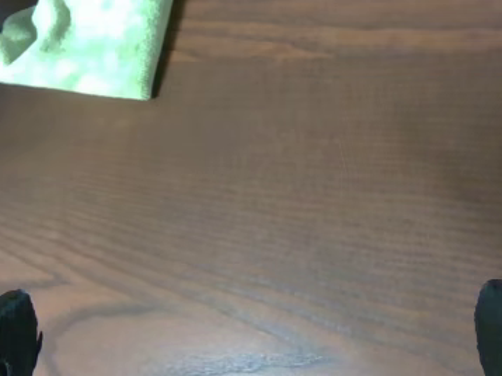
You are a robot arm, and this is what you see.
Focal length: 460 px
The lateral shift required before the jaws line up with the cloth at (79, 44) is 0.137 m left.
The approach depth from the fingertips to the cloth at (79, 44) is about 0.299 m.
